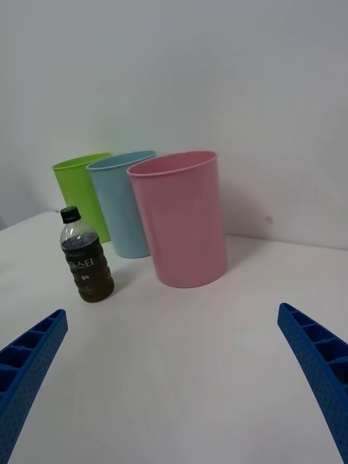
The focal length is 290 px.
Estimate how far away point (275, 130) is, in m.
0.54
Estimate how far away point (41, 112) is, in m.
0.93
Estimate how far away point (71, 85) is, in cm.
79.4
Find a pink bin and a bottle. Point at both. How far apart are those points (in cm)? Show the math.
Pink bin: pixel (182, 218), depth ≈ 47.7 cm
Bottle: pixel (86, 257), depth ≈ 50.3 cm
Difference across the image ≈ 18.1 cm
Depth difference = 50.3 - 47.7 = 2.6 cm
Total distance = sqrt(difference across the image^2 + depth difference^2) = sqrt(18.1^2 + 2.6^2) = 18.3 cm
